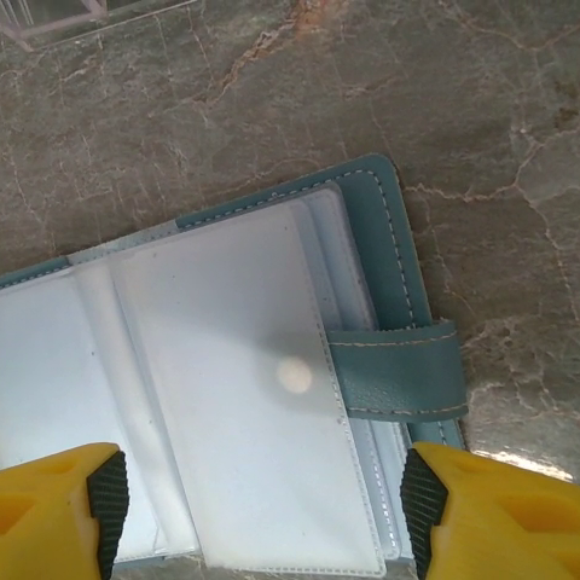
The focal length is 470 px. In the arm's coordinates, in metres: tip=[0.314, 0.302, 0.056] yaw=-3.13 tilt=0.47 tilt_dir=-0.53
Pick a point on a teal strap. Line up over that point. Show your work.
Teal strap: at (398, 375)
Spot straight below the gripper: (307, 405)
Error right in the picture ≈ 0.021 m
Error up in the picture ≈ 0.013 m
Picture right, in the arm's axes = (cos(yaw), sin(yaw)) = (cos(-3.13), sin(-3.13)) = (-1.000, -0.012)
Picture up, in the arm's axes = (-sin(yaw), cos(yaw)) = (0.012, -1.000)
Move = error right · picture right + error up · picture up = 0.021 · (-1.000, -0.012) + 0.013 · (0.012, -1.000) = (-0.021, -0.013) m
Goal = tip + move = (0.314, 0.302) + (-0.021, -0.013) = (0.293, 0.289) m
Length of the move = √((-0.021)² + (-0.013)²) = 0.025 m
Lined up before moving (within 0.02 m)? 0.025 ≥ 0.02, so no
